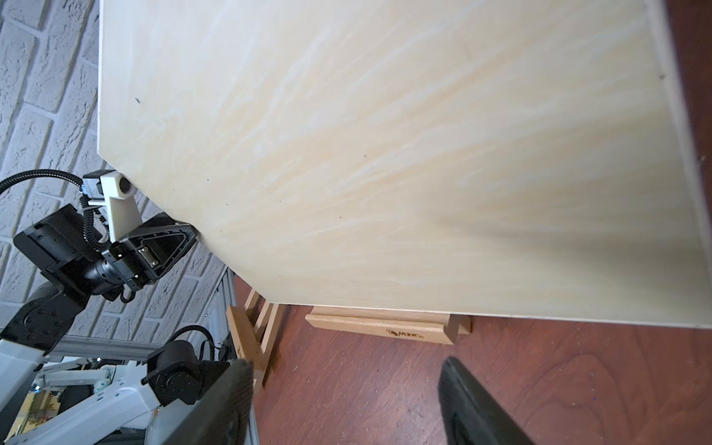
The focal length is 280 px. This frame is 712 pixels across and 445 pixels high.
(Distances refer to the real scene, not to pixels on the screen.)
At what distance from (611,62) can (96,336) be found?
1037 mm

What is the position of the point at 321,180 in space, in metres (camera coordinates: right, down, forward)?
(-0.023, -0.025, 0.179)

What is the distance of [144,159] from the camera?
0.273m

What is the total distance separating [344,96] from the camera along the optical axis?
0.130m

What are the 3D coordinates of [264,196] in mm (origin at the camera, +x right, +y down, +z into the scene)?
(-73, -19, 223)

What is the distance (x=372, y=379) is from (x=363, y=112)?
296 millimetres

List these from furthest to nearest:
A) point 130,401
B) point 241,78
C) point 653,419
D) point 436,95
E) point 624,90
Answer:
point 130,401 > point 653,419 > point 241,78 > point 436,95 > point 624,90

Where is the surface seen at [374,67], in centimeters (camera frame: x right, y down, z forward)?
(0.7, -5.9, 11.4)

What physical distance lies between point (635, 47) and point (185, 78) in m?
0.208

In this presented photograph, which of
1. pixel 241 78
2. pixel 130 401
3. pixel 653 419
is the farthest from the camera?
pixel 130 401

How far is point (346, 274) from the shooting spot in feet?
0.868

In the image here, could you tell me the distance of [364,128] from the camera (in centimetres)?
13.8

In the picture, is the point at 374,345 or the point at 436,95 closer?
the point at 436,95

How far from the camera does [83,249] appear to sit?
1.161ft

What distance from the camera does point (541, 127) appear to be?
0.102m

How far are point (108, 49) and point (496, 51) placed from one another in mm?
238

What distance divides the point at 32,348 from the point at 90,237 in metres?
0.165

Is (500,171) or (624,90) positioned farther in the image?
(500,171)

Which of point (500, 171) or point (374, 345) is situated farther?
point (374, 345)

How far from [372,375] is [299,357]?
6.28 inches

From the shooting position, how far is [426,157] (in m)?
0.133

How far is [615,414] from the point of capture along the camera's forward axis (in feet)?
0.605

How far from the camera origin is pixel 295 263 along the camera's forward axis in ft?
0.969
